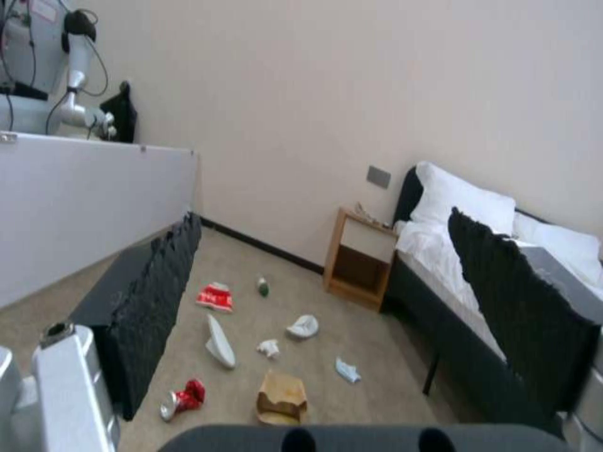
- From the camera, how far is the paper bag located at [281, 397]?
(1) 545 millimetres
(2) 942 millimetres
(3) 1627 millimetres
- 2
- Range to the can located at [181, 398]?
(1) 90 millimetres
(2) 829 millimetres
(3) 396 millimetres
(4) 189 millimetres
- 2
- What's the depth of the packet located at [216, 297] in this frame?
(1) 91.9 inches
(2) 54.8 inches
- 2
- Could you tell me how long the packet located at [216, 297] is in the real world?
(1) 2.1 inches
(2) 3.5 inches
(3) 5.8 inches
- 3
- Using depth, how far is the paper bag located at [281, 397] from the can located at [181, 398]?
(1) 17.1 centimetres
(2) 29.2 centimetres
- 2
